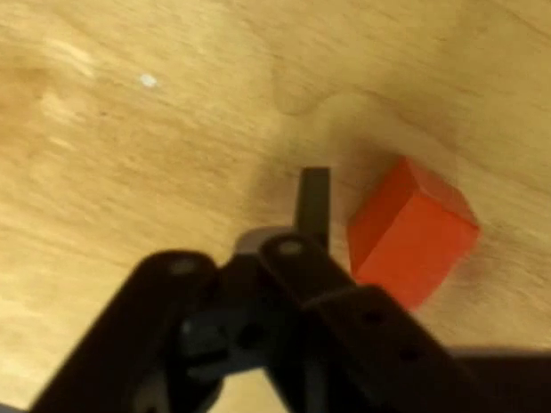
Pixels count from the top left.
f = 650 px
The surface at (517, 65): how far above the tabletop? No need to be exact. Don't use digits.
Zero inches
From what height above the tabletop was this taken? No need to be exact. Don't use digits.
Nine inches
